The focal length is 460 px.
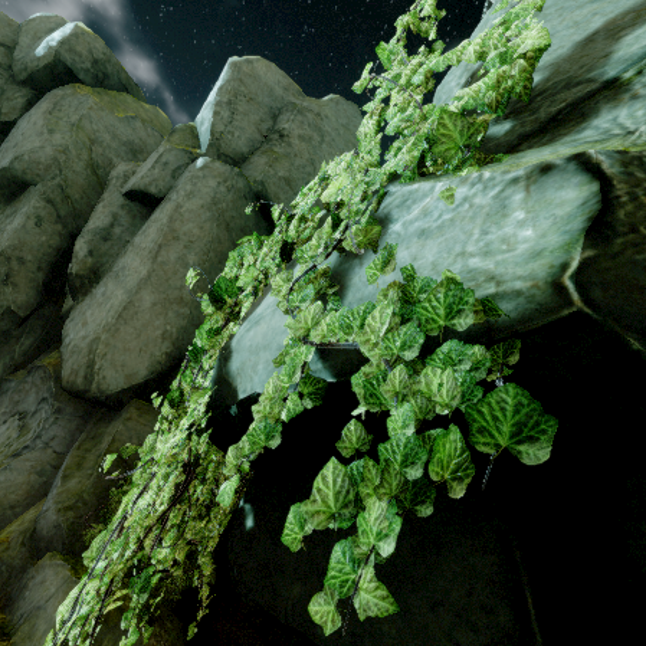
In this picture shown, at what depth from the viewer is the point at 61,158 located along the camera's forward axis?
31.1 ft

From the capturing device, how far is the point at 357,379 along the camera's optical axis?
5.34 ft

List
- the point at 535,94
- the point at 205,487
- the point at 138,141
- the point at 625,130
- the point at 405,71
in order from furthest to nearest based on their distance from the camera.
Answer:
the point at 138,141 → the point at 205,487 → the point at 405,71 → the point at 535,94 → the point at 625,130

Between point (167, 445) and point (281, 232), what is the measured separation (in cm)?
153

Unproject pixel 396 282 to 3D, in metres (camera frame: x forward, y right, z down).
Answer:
(1.78, 0.28, -0.15)

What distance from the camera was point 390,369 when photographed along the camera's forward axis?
1.47 meters

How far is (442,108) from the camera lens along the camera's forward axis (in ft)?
6.49

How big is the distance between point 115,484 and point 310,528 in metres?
6.01

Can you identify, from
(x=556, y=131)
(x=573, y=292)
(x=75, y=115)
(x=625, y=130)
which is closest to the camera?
(x=573, y=292)

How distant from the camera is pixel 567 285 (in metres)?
1.24

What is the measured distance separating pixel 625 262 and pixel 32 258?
10.4 m

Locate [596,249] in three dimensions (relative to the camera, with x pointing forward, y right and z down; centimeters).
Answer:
(121, 69, -19)

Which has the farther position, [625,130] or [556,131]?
[556,131]

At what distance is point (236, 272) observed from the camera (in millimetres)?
3899

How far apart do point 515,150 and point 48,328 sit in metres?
9.90

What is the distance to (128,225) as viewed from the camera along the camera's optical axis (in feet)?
29.4

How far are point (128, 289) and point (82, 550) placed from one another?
4069 millimetres

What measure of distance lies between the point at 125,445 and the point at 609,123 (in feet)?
21.9

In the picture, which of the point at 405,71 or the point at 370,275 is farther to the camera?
the point at 405,71

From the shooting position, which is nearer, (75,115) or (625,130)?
(625,130)

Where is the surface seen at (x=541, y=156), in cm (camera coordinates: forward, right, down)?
(158, 73, -56)

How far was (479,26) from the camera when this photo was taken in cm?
306

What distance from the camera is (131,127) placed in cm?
1143
